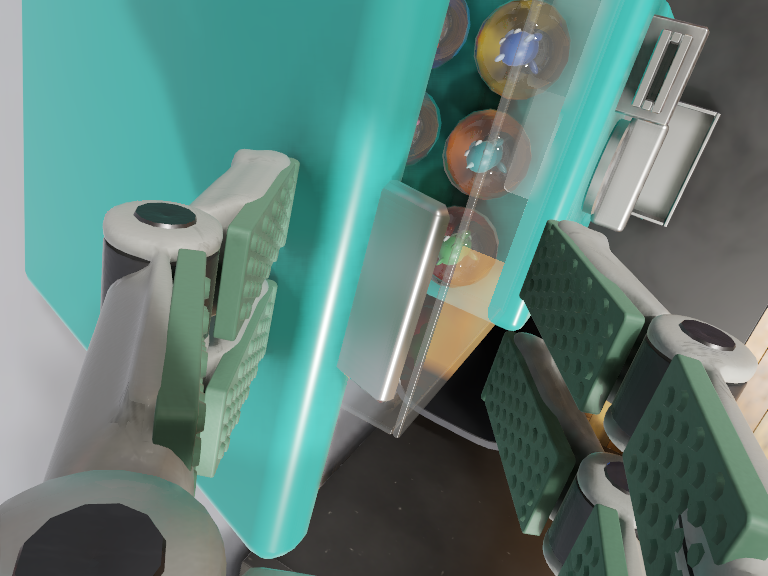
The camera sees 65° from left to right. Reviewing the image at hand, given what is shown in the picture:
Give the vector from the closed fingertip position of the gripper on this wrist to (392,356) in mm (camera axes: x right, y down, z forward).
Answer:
(-2, 8, 5)

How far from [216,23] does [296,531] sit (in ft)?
0.449

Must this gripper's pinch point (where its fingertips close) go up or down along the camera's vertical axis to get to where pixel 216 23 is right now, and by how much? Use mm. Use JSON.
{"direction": "up", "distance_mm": 70}

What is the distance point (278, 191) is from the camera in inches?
4.31

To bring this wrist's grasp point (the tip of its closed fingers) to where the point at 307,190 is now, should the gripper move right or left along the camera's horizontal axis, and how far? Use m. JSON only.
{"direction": "left", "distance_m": 0.020}

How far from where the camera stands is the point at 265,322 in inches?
5.22

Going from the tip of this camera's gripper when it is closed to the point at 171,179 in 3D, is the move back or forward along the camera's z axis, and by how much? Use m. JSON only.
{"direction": "forward", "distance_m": 0.039}

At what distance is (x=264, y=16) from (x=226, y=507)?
0.134 m

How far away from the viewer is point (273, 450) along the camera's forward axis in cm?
15.6

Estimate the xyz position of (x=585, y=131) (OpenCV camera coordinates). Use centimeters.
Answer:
(10.4, -8.0, 30.8)

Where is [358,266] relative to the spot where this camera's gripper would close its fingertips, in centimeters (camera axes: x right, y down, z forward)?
(-0.9, -1.2, 0.5)

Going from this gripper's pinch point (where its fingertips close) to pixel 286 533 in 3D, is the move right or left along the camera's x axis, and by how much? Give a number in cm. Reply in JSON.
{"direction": "left", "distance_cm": 3.1}

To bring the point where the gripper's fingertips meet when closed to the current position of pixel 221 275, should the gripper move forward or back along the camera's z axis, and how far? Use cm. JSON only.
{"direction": "back", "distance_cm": 3.7}

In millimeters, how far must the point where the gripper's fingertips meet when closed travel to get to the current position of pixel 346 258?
18

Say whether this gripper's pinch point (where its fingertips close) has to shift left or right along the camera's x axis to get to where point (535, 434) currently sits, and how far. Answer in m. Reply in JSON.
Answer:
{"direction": "right", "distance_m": 0.026}

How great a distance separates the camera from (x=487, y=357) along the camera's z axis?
1257mm

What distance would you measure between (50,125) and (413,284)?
17.1cm

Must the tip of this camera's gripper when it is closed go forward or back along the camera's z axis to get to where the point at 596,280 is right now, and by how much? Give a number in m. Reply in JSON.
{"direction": "back", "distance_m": 0.022}

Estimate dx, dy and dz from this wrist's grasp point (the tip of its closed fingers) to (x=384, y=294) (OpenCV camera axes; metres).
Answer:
(-0.003, -0.006, 0.003)

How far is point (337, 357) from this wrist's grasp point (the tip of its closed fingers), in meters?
0.024
